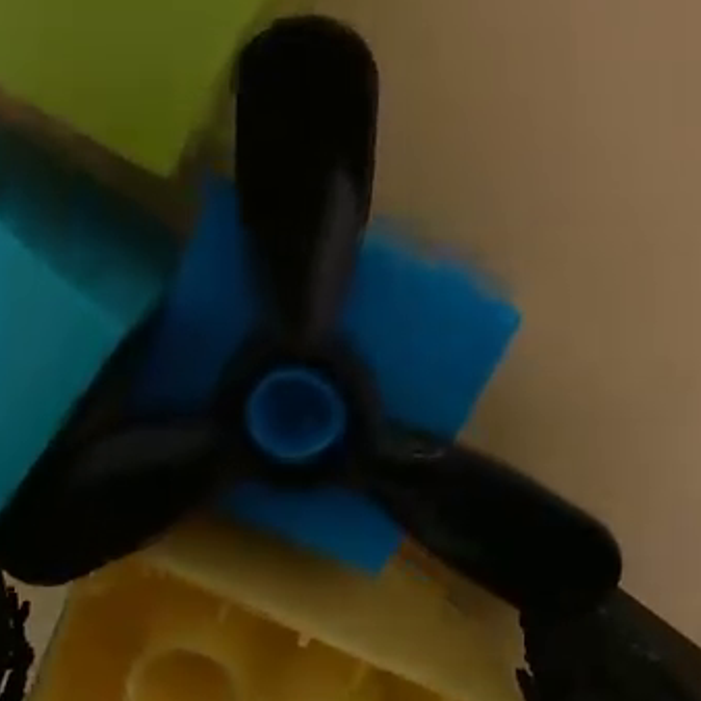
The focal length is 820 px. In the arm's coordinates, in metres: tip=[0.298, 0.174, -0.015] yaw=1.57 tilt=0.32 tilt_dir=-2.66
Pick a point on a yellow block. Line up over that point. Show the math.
Yellow block: pixel (252, 647)
Where the gripper would land: (261, 595)
Gap right in the image ~ 0.001 m
Gap up in the image ~ 0.002 m
Image right, in the arm's axes = (cos(yaw), sin(yaw)) = (cos(1.57), sin(1.57)) = (0.001, 1.000)
Image up, in the arm's axes = (-sin(yaw), cos(yaw)) = (-1.000, 0.001)
Move = gap right * image right + gap up * image up = 0.001 * (0.001, 1.000) + 0.002 * (-1.000, 0.001) = (-0.002, 0.001) m
Target = tip + move = (0.298, 0.174) + (-0.002, 0.001) = (0.296, 0.175) m
Length of the move = sqrt((-0.002)**2 + 0.001**2) = 0.002 m
Lined up before moving (within 0.02 m)? 0.002 < 0.02, so yes
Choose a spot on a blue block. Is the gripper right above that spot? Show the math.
Blue block: pixel (437, 333)
Where the gripper would land: (261, 595)
Gap right in the image ~ 0.018 m
Gap up in the image ~ 0.035 m
Image right, in the arm's axes = (cos(yaw), sin(yaw)) = (cos(1.57), sin(1.57)) = (0.001, 1.000)
Image up, in the arm's axes = (-sin(yaw), cos(yaw)) = (-1.000, 0.001)
Move = gap right * image right + gap up * image up = 0.018 * (0.001, 1.000) + 0.035 * (-1.000, 0.001) = (-0.035, 0.018) m
Target = tip + move = (0.298, 0.174) + (-0.035, 0.018) = (0.263, 0.192) m
Length of the move = sqrt((-0.035)**2 + 0.018**2) = 0.039 m
Lined up (within 0.02 m)? 0.039 >= 0.02, so no
